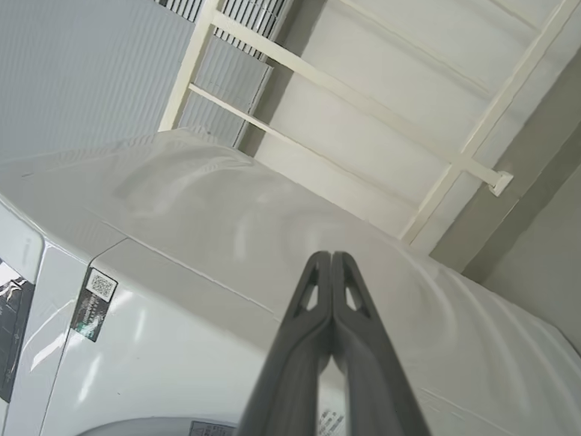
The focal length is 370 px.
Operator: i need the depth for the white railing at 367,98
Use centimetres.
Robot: It's 95.3 cm away.
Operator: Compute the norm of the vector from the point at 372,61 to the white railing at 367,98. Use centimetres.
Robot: Around 10.8 cm.
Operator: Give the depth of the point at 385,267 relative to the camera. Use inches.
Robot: About 19.5 in.
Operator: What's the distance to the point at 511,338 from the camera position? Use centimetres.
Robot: 47.1 cm from the camera.
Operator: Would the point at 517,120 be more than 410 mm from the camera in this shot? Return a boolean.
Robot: True
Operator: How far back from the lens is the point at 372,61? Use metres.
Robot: 0.964 m.
